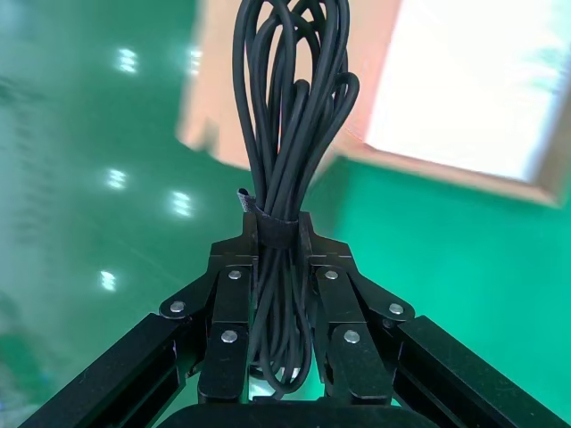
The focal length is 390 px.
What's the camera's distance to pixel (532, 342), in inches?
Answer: 13.5 inches
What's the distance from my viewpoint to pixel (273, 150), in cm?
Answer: 15.2 centimetres
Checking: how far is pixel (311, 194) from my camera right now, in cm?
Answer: 46.8 centimetres
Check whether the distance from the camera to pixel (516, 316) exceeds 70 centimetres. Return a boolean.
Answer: false
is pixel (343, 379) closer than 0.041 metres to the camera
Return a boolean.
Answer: false
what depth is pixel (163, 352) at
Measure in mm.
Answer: 93 millimetres
